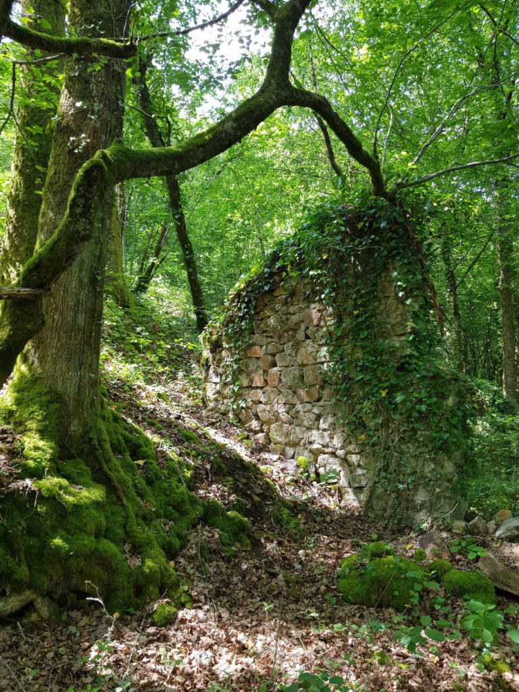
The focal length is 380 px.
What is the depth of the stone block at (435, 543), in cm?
377.4
